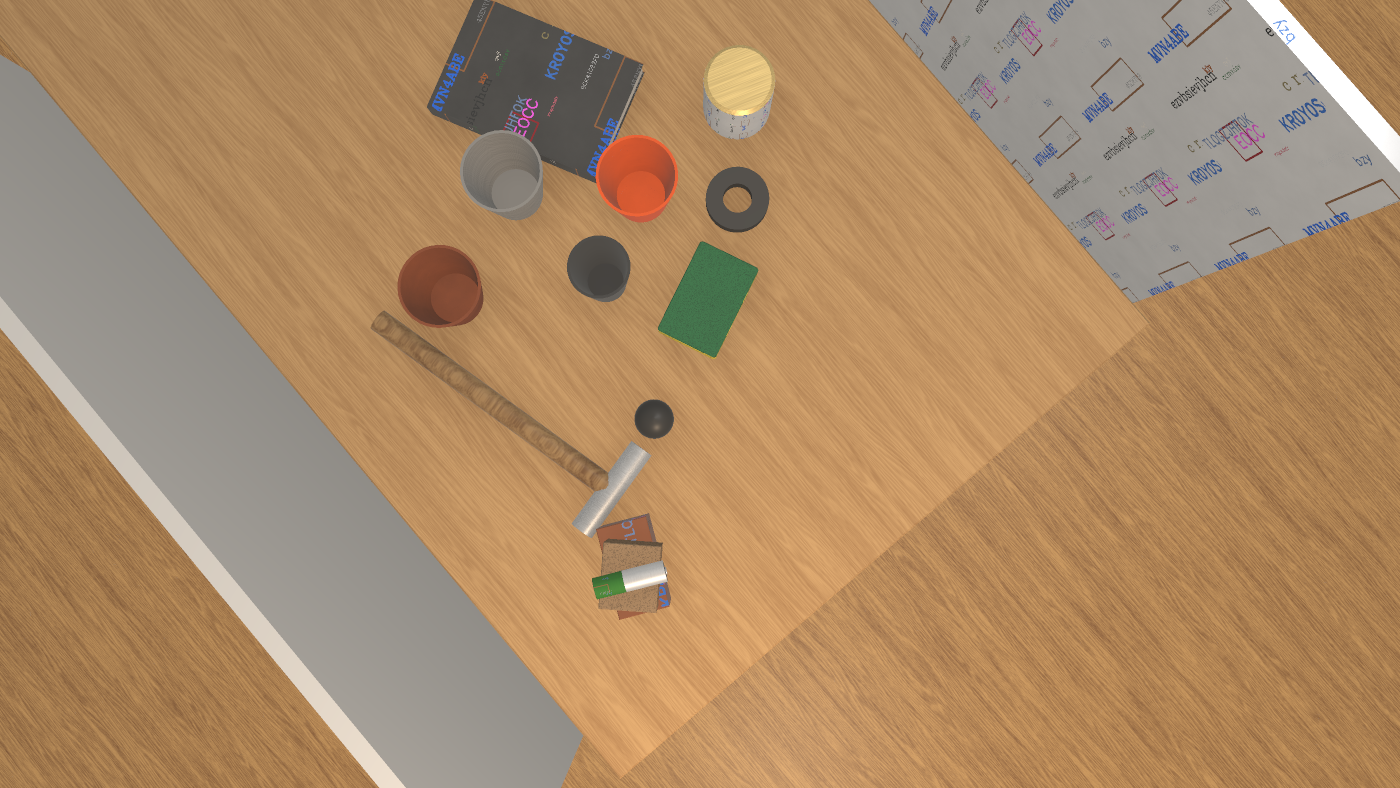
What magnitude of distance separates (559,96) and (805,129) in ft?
0.895

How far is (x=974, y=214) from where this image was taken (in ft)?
4.946

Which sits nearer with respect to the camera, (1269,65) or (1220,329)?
(1269,65)

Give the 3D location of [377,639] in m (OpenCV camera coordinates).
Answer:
(-0.387, 0.294, 1.636)

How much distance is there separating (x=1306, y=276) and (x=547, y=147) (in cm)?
145.1

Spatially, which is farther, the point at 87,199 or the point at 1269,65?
the point at 87,199

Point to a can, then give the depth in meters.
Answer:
[738,91], 1.403 meters

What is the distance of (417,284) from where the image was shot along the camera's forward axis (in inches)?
57.12

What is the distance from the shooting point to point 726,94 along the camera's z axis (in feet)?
4.603

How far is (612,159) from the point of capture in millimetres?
1434

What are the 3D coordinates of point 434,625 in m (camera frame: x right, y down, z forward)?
(-0.374, 0.326, 1.921)

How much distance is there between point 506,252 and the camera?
4.935 ft

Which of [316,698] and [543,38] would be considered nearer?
[316,698]

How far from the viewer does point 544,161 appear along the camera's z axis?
4.950 ft

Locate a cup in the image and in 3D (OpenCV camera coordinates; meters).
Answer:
[440,287], at (-0.285, -0.117, 1.498)

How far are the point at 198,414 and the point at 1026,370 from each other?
3.257ft

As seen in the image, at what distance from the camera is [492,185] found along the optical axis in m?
1.503

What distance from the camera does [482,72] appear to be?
4.865ft

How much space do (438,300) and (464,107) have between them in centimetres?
21.1
